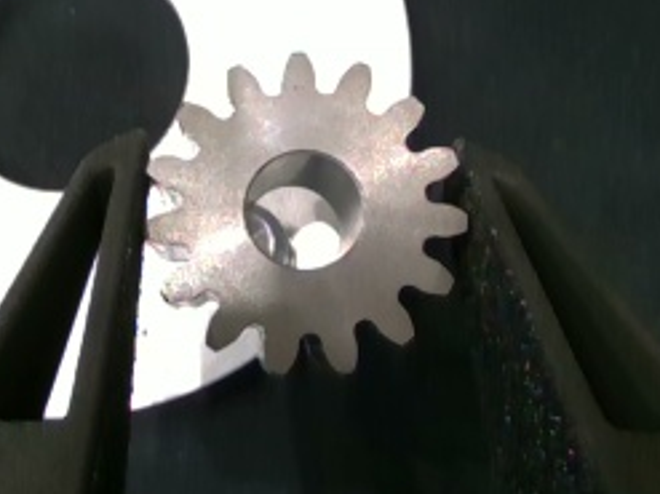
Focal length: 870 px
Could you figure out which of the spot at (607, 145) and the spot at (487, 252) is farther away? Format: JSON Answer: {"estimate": "spot at (607, 145)"}
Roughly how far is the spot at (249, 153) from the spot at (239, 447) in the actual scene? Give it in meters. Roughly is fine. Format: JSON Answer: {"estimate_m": 0.08}
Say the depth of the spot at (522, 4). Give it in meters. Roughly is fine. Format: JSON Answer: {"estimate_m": 0.18}
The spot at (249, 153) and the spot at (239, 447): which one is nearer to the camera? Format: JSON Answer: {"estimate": "spot at (249, 153)"}
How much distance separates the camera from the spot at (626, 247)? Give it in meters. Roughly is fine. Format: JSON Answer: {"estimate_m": 0.18}
